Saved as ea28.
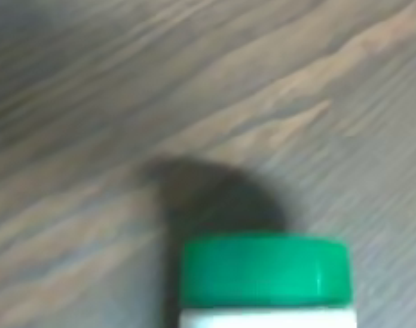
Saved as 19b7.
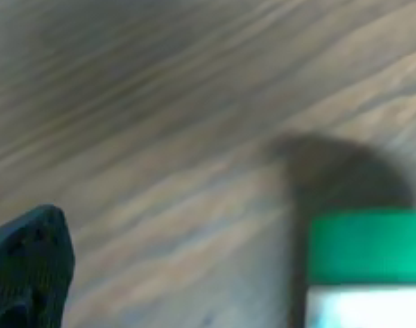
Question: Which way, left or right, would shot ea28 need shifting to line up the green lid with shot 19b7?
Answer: Right.

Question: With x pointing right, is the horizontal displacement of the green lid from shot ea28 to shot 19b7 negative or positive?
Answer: Positive.

